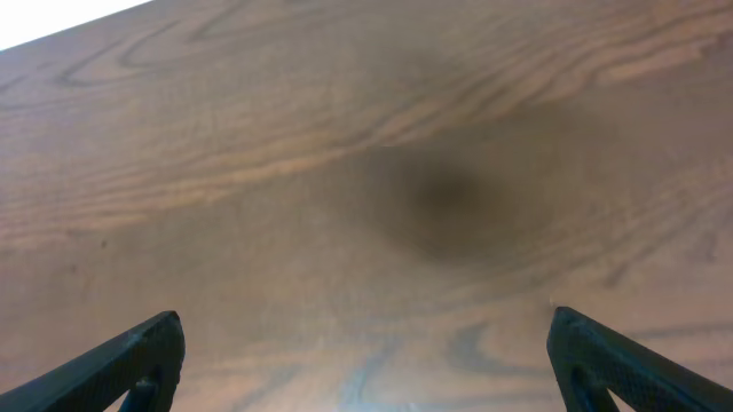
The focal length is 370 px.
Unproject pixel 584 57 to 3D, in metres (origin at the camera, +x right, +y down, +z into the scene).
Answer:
(0.222, -0.147, 0.369)

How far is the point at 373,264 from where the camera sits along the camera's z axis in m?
0.329

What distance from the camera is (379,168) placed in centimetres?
36.2

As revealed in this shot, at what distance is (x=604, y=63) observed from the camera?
0.363 m

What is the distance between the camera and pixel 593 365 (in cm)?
7.8

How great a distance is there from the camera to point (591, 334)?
0.258 feet

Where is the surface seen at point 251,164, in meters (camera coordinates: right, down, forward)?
(-0.117, -0.042, 0.390)

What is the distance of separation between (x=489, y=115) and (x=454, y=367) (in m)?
0.234

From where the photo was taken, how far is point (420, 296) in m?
0.312

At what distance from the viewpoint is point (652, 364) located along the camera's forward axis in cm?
6.5

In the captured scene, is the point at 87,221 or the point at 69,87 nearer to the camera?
the point at 87,221

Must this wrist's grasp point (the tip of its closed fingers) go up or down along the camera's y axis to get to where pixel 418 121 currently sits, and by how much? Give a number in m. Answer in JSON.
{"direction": "up", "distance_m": 0.118}

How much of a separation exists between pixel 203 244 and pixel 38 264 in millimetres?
190

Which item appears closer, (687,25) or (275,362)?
(275,362)

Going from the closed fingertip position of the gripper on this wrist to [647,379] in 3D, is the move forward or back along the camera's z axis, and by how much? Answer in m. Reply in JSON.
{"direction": "back", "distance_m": 0.031}

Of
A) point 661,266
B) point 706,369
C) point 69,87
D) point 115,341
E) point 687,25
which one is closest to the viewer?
point 115,341

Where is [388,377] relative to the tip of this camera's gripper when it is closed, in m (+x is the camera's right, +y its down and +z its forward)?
(0.021, 0.102, 0.199)

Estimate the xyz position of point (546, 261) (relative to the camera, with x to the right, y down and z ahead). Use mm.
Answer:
(151, 47, 305)

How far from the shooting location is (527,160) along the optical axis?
1.114 ft

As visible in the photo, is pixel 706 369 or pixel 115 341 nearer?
pixel 115 341

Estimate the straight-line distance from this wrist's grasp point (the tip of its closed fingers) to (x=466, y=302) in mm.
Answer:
230

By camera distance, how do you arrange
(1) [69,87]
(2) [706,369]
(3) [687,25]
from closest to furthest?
(2) [706,369], (3) [687,25], (1) [69,87]

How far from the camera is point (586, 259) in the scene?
0.300 metres

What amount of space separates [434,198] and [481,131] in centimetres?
8.3

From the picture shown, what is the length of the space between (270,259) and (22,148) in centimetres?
37.5

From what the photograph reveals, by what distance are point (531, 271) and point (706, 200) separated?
0.152 meters

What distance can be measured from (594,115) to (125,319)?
0.483 metres
